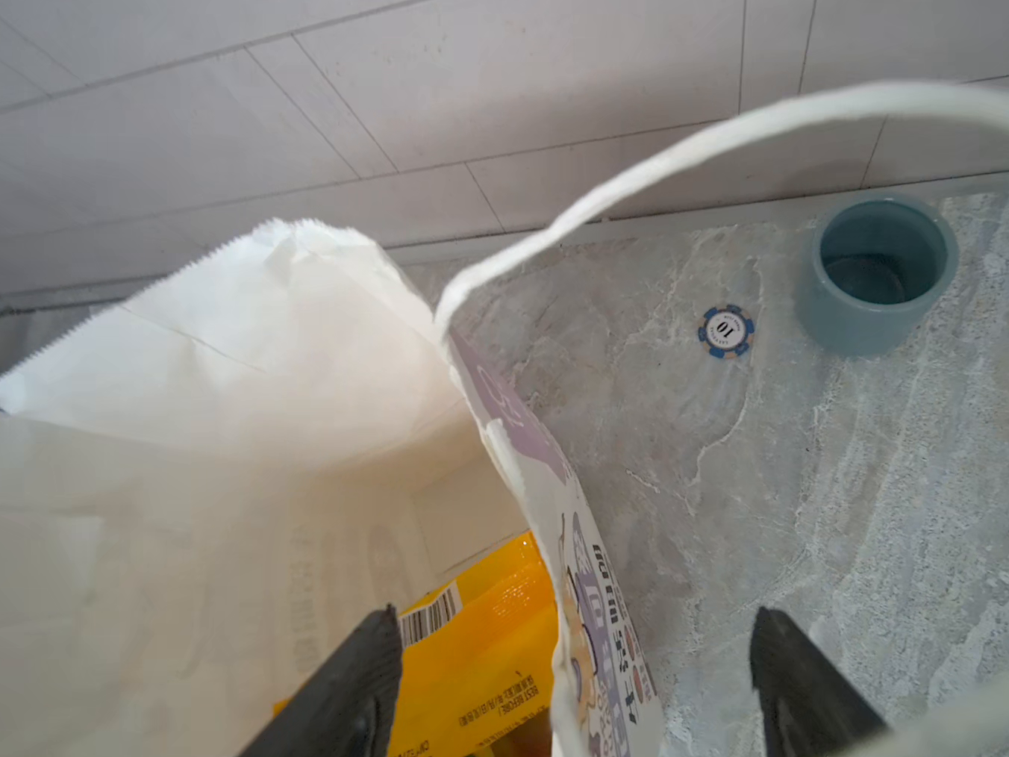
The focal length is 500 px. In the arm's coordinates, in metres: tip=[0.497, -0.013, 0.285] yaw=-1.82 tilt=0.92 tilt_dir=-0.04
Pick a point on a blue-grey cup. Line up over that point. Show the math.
Blue-grey cup: at (878, 275)
Spot straight below the gripper: (670, 612)
Offset right in the image ~ 0.162 m
Offset up in the image ~ 0.198 m
Image right, in the arm's axes = (cos(yaw), sin(yaw)) = (cos(-1.82), sin(-1.82)) = (-0.247, -0.969)
Image up, in the arm's axes = (-sin(yaw), cos(yaw)) = (0.969, -0.247)
Move = offset right * image right + offset up * image up = 0.162 * (-0.247, -0.969) + 0.198 * (0.969, -0.247) = (0.152, -0.206) m
New position = tip + move = (0.497, -0.013) + (0.152, -0.206) = (0.649, -0.219) m
Length of the move = sqrt(0.152**2 + (-0.206)**2) = 0.256 m
Lined up before moving (within 0.02 m)? 0.256 >= 0.02, so no
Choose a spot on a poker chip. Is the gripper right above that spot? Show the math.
Poker chip: at (726, 331)
Spot straight below the gripper: (670, 612)
Offset right in the image ~ 0.057 m
Offset up in the image ~ 0.176 m
Image right, in the arm's axes = (cos(yaw), sin(yaw)) = (cos(-1.82), sin(-1.82)) = (-0.247, -0.969)
Image up, in the arm's axes = (-sin(yaw), cos(yaw)) = (0.969, -0.247)
Move = offset right * image right + offset up * image up = 0.057 * (-0.247, -0.969) + 0.176 * (0.969, -0.247) = (0.156, -0.099) m
New position = tip + move = (0.497, -0.013) + (0.156, -0.099) = (0.653, -0.112) m
Length of the move = sqrt(0.156**2 + (-0.099)**2) = 0.185 m
Lined up (within 0.02 m)? 0.185 >= 0.02, so no
